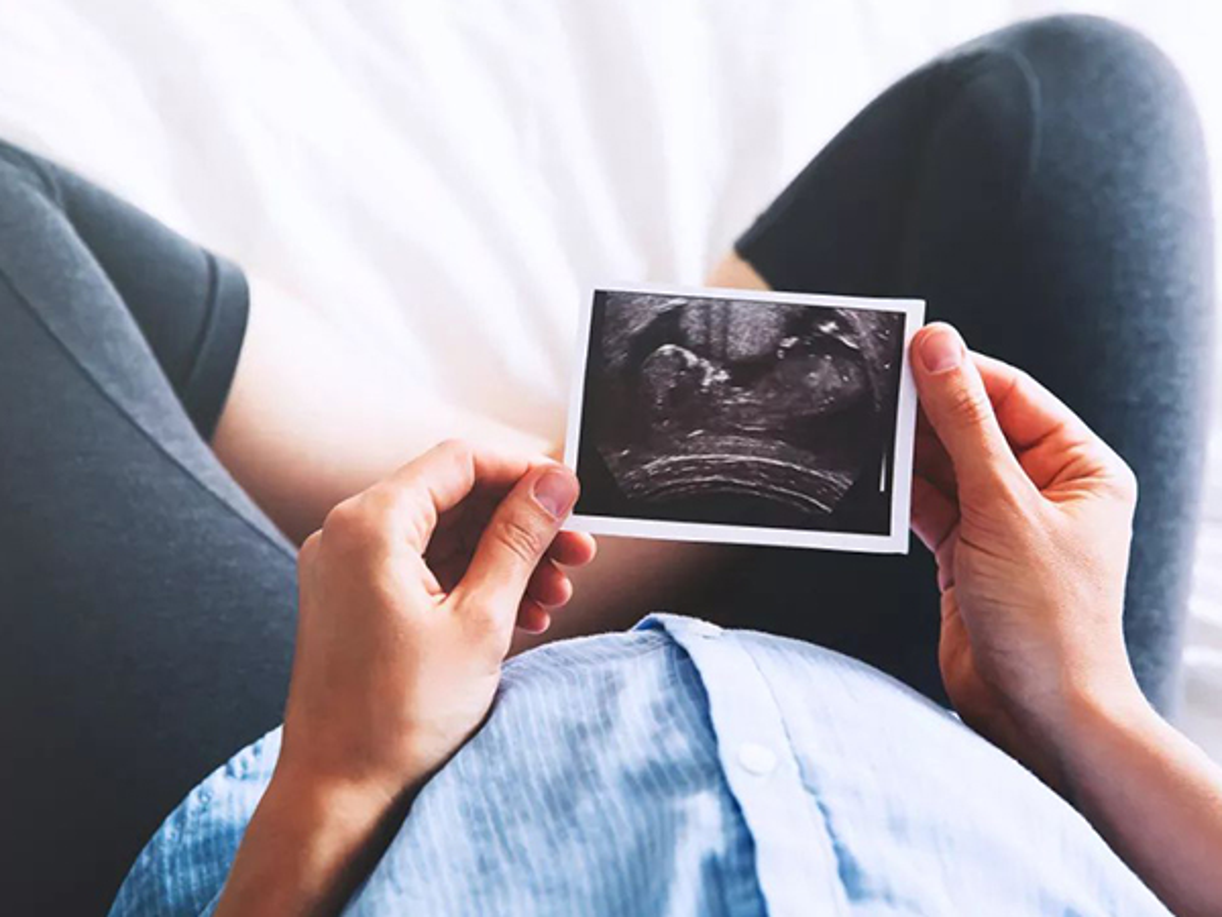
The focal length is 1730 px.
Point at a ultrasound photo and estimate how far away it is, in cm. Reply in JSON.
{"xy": [746, 416], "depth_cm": 54.4}
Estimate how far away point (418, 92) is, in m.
0.721
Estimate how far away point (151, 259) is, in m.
0.641
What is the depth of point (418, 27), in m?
0.725
